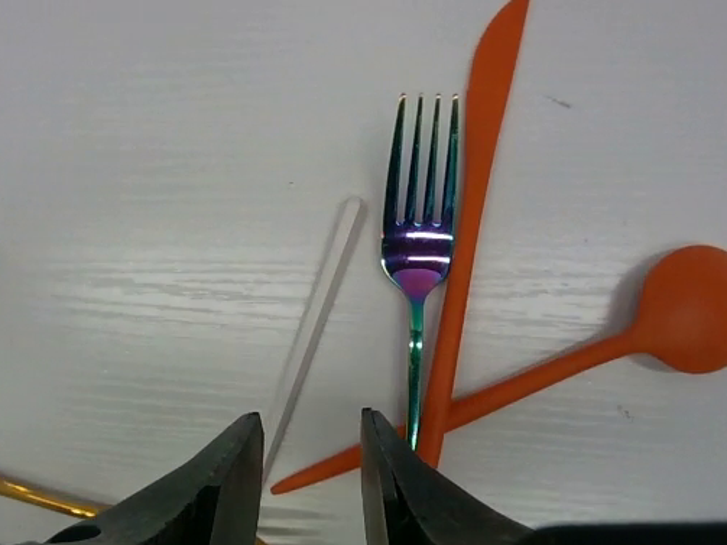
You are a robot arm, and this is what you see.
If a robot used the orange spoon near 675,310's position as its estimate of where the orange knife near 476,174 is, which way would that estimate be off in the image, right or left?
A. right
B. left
A.
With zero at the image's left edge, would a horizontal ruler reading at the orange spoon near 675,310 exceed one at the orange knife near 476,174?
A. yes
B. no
A.
